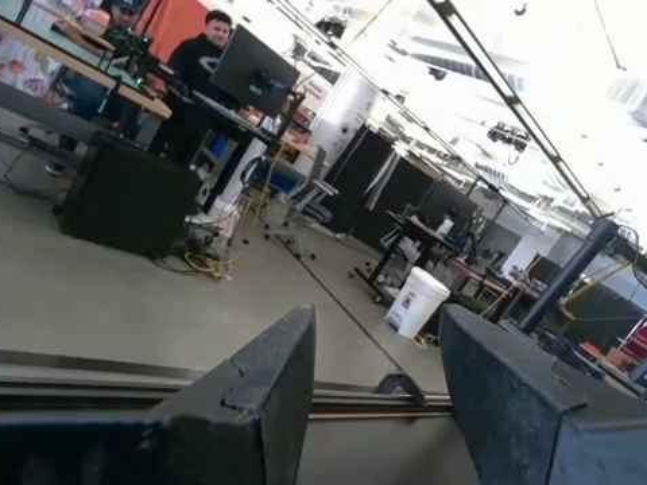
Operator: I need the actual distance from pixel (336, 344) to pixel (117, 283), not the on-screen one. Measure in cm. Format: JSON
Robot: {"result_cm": 154.2}
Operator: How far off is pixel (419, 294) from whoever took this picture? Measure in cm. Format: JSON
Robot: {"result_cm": 402.5}
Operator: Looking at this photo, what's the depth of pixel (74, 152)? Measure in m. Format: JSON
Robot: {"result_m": 2.687}
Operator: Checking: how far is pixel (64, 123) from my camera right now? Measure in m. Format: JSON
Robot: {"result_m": 2.317}
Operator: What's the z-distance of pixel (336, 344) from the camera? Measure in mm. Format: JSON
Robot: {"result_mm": 3175}
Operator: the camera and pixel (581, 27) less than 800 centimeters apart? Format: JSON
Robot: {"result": true}
